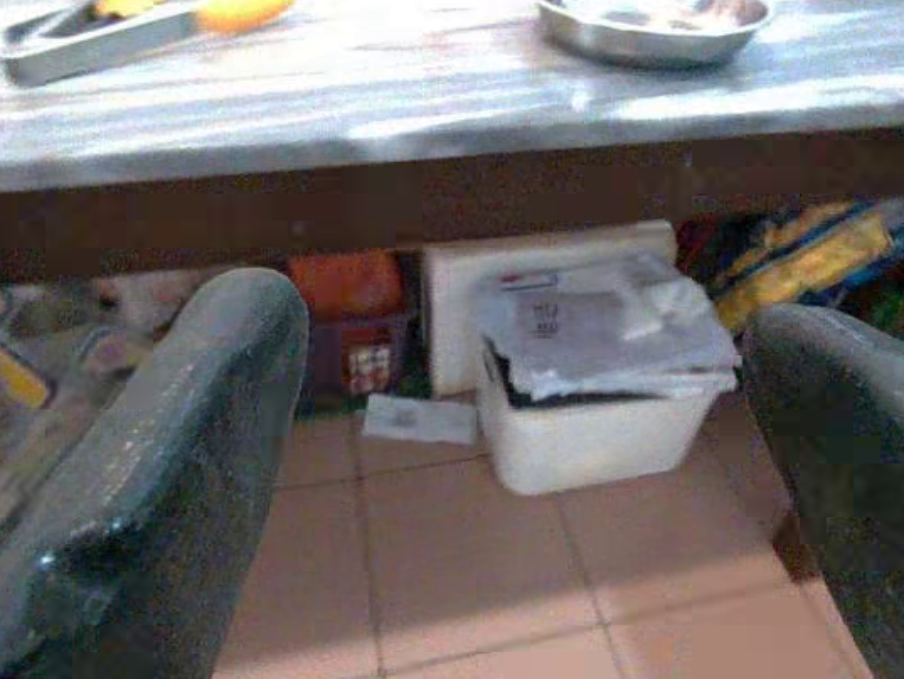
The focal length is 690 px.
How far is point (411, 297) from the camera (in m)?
1.016
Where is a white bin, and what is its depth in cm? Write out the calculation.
Position in the image: (605, 442)
Edge pixels: (480, 414), (684, 456)
Size in pixels = sqrt((684 - 480)^2 + (456 - 414)^2) = 208 px
Real size ≈ 29.8 cm
Distance from the camera = focal length * real size / size in pixels = 690 * 29.8 / 208 = 98.9 cm
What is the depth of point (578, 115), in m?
0.360
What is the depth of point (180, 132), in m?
0.327
